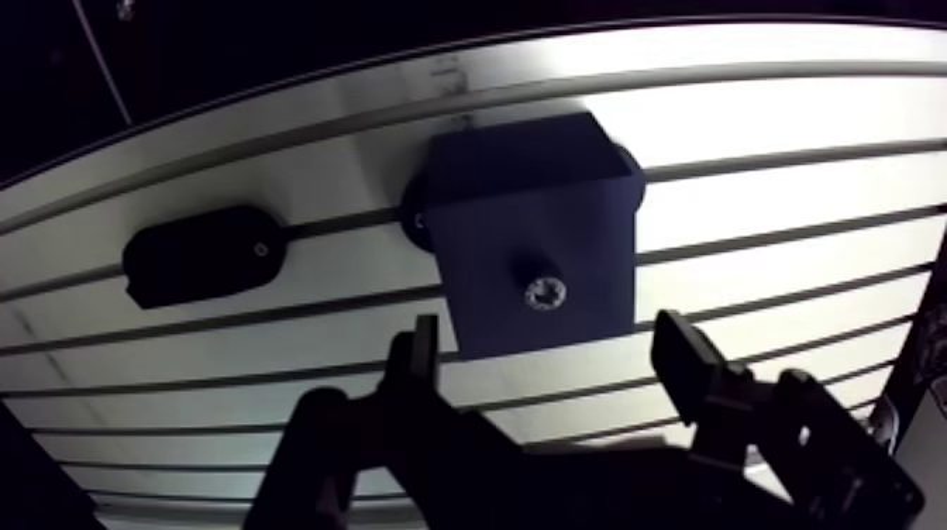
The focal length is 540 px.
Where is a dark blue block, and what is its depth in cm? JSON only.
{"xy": [536, 212], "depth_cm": 18.6}
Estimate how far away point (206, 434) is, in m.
0.374
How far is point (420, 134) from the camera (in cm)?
24.1
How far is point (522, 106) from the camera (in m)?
0.234
